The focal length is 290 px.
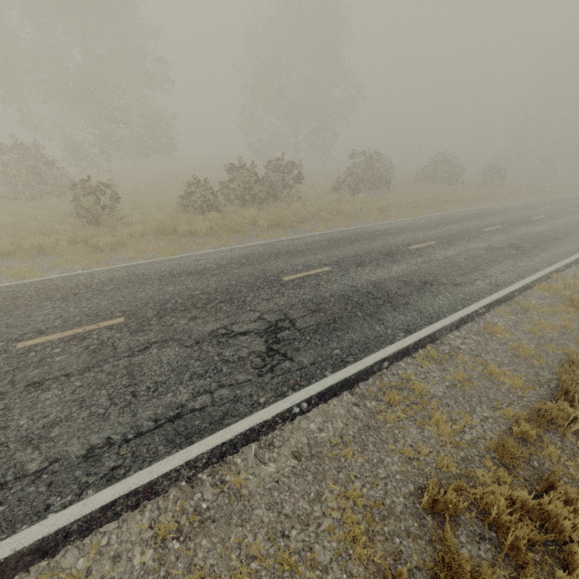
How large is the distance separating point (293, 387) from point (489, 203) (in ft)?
83.5

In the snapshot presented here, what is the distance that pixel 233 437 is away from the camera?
4023mm

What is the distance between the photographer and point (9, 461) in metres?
3.54

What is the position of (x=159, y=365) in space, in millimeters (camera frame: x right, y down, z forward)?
(-2268, 1336, 5059)

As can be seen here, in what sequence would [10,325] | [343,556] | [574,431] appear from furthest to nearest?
[10,325]
[574,431]
[343,556]

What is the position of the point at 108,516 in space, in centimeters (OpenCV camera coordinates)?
(-200, 249, 319)

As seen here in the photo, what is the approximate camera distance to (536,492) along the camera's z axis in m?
3.66

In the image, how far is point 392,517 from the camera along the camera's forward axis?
335 cm

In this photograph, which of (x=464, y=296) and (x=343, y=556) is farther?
(x=464, y=296)

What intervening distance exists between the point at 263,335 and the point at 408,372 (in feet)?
9.51

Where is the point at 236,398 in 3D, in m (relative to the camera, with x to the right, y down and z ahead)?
(-0.83, 1.72, 4.57)

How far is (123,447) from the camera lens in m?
3.78

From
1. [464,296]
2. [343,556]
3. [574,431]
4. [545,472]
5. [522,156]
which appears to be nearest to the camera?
[343,556]

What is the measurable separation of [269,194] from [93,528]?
17.4 metres

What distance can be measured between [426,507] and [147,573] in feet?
10.2

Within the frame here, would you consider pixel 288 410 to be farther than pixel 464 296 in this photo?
No

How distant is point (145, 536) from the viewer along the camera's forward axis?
310 cm

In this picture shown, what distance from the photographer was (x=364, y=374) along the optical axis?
17.3 ft

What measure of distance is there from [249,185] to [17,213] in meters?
11.6

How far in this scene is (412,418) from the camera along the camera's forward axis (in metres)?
4.59

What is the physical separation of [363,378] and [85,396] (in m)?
4.52

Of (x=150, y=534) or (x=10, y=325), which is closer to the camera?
(x=150, y=534)

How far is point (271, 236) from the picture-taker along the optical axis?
13.0 meters
